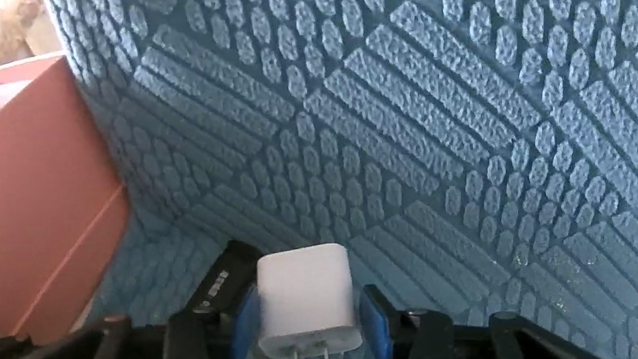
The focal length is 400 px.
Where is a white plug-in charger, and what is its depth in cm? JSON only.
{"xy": [305, 286], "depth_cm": 12.7}
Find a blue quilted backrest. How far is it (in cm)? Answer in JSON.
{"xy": [464, 74], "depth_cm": 11.9}
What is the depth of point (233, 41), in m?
0.139
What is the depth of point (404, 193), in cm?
16.1
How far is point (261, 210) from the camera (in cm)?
19.3
